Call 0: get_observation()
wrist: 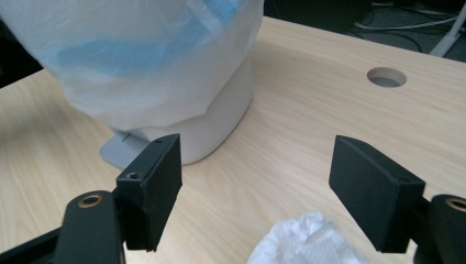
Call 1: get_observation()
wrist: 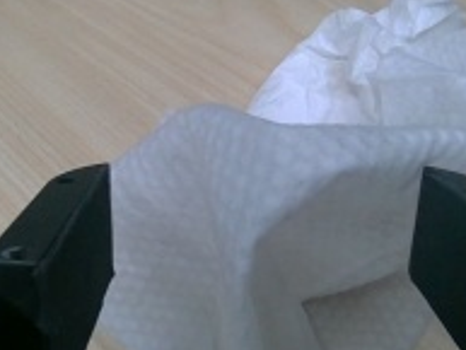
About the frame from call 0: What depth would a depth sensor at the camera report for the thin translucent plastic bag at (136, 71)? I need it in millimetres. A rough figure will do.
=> 171 mm.
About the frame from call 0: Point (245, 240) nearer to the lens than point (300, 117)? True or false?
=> True.
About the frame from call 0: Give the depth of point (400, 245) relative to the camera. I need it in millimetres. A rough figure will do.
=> 70 mm.
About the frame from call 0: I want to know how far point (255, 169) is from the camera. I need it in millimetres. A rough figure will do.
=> 260 mm.
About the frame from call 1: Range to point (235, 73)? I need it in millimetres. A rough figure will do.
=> 184 mm.
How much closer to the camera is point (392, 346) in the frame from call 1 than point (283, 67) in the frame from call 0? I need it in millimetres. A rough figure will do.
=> 244 mm.
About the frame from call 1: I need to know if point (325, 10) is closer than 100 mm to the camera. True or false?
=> False.
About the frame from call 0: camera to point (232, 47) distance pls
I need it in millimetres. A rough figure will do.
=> 196 mm.
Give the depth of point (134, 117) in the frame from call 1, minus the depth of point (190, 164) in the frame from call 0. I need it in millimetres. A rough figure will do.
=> -101 mm.
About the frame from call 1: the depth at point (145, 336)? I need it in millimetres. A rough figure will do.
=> 140 mm.
